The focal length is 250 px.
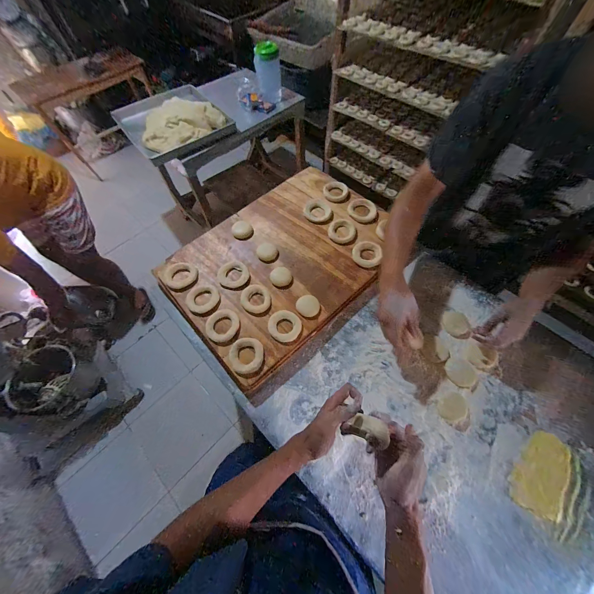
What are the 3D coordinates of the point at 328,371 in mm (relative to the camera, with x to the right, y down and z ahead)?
(72, 168, 574)

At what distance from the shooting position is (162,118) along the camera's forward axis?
1.275 metres

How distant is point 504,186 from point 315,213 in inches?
17.31

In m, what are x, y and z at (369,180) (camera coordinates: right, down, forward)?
(0.524, -0.842, 1.840)

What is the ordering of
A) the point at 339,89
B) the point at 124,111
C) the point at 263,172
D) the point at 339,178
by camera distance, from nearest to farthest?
the point at 124,111
the point at 339,89
the point at 339,178
the point at 263,172

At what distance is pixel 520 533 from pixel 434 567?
0.162m

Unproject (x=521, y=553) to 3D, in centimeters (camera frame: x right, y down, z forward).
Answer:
(37.0, 42.4, 41.8)

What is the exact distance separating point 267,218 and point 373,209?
310 millimetres

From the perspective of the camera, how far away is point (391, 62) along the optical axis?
55.06 inches

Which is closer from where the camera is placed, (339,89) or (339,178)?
(339,89)

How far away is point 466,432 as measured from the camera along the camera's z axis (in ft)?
1.658

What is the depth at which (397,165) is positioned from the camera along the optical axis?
5.360 ft

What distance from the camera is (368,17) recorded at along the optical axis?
141.7 centimetres

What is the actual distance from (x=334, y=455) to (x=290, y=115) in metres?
1.732

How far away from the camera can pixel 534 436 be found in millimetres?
495

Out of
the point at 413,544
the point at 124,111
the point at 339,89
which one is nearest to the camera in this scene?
the point at 413,544

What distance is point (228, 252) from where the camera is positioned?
0.692 m

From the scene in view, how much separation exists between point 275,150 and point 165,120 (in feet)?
3.342

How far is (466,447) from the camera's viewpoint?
1.621 feet

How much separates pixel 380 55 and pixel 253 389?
1.855 meters

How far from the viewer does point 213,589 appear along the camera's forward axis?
303 mm

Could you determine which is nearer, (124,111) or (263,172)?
(124,111)

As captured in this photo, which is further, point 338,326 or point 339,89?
point 339,89
